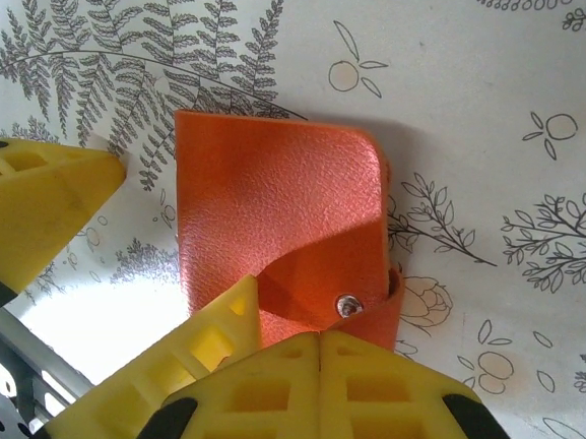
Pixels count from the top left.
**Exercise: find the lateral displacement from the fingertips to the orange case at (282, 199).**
Estimate: 10 mm left.

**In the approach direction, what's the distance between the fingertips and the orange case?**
It's 32 mm.

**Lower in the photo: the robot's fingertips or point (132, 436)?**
In the photo, point (132, 436) appears lower than the robot's fingertips.

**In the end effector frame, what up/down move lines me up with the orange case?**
Looks like 24 mm up.

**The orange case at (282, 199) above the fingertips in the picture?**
Yes.

